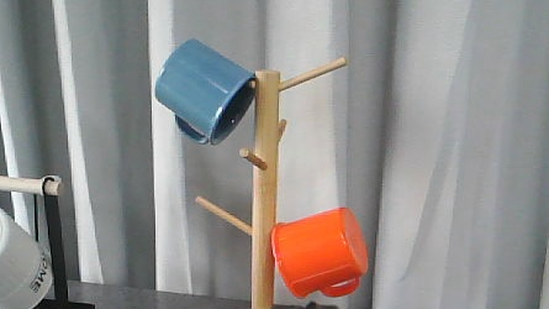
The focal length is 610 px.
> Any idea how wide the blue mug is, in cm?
8.1 cm
